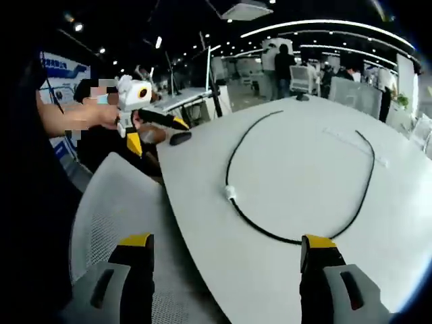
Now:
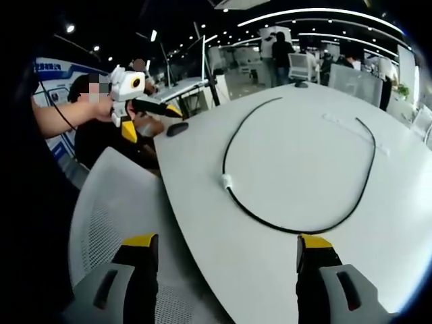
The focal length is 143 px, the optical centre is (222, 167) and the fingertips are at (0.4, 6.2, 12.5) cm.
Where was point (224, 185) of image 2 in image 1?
[228, 196]
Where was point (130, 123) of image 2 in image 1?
[135, 135]
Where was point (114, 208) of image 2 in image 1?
[117, 213]
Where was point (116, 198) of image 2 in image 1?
[119, 203]
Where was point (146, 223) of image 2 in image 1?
[149, 229]
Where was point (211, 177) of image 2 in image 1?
[214, 188]
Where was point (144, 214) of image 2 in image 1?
[146, 221]
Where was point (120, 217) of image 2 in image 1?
[122, 223]
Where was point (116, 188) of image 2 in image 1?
[119, 194]
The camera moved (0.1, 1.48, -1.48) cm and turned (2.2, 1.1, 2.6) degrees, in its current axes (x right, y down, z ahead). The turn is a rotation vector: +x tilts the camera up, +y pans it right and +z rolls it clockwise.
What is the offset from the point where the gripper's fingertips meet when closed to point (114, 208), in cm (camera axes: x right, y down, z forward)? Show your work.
Same point in image 1: (117, 213)
Lens distortion: too large to triangulate
Depth by eye ≈ 20.9 cm
Right of the camera ≈ -20.8 cm
Down from the camera ≈ 8.0 cm
Offset = (right, down, depth) - fingertips = (-20.8, 8.0, 20.9) - (0.4, 6.2, 12.5) = (-21.2, 1.8, 8.4) cm
If I closed now, would that point be between the fingertips? no
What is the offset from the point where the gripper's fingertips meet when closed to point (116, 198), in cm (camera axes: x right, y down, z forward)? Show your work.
Same point in image 1: (119, 203)
Lens distortion: too large to triangulate
Depth by eye ≈ 23.0 cm
Right of the camera ≈ -21.8 cm
Down from the camera ≈ 6.3 cm
Offset = (right, down, depth) - fingertips = (-21.8, 6.3, 23.0) - (0.4, 6.2, 12.5) = (-22.2, 0.1, 10.5) cm
If I closed now, would that point be between the fingertips? no
